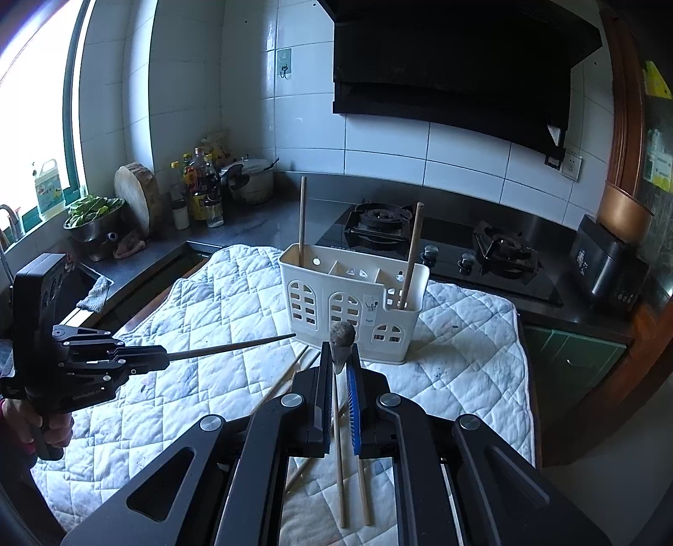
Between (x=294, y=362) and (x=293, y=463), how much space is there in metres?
0.156

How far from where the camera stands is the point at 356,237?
0.769 m

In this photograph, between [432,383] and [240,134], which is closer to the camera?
[432,383]

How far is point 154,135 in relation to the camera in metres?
0.702

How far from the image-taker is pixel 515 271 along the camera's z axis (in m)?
0.647

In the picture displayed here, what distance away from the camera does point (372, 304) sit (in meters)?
0.317

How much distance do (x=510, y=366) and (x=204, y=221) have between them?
1039mm

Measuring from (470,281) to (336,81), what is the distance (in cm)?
81.5

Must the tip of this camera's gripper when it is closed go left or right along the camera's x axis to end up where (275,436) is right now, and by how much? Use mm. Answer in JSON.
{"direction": "left", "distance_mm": 17}

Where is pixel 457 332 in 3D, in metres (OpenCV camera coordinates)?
(0.219, 0.083, 0.426)

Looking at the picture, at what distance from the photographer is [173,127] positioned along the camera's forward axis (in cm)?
77.8

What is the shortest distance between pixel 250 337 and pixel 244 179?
0.726m

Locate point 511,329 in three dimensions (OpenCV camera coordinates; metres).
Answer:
(0.345, 0.086, 0.418)

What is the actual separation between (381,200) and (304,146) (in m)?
0.406

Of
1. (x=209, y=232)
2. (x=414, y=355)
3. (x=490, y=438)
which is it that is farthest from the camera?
(x=209, y=232)

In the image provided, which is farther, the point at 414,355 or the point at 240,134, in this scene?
the point at 240,134

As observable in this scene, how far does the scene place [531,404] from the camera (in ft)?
0.954

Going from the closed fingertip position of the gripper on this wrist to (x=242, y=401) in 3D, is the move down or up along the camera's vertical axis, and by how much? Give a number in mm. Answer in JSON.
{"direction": "down", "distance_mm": 120}

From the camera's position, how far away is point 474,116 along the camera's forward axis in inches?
25.88

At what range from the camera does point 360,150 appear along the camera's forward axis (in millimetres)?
937

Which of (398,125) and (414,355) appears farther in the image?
(398,125)

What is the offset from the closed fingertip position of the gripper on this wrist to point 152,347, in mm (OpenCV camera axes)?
(-177, 22, 70)

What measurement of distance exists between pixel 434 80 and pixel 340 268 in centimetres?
77.4

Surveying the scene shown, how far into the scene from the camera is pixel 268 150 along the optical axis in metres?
1.051

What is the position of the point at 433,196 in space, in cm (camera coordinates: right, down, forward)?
(38.1, -34.8, 92.0)

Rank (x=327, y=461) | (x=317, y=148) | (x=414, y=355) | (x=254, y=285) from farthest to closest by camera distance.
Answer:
1. (x=317, y=148)
2. (x=254, y=285)
3. (x=414, y=355)
4. (x=327, y=461)

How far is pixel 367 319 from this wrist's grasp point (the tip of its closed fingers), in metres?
0.209
